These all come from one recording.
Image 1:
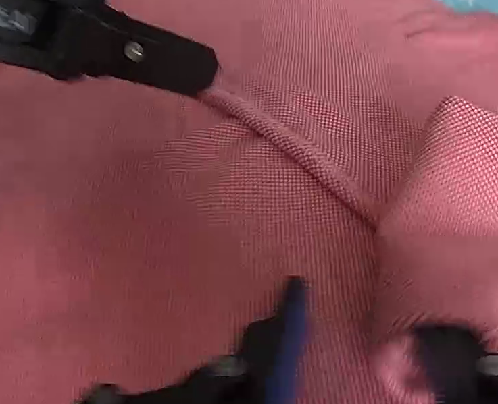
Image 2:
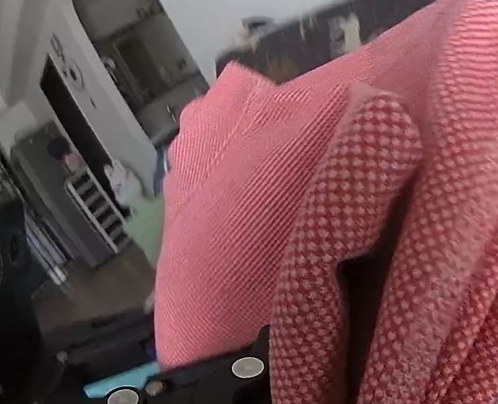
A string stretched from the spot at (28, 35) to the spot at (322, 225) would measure 386.2 centimeters.
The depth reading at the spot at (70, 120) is 376.5 centimeters.
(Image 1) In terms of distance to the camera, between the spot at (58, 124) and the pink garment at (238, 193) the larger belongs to the spot at (58, 124).
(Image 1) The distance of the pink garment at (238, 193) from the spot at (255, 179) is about 0.8 centimeters.
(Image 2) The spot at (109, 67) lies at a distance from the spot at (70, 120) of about 94.4 centimeters.
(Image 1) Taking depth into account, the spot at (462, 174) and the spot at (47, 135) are 16.8 centimeters apart.
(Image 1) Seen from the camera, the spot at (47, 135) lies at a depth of 17.3 centimeters.
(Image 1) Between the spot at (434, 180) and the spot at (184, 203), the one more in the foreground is the spot at (434, 180).
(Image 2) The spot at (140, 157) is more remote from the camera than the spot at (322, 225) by 316.2 centimeters.
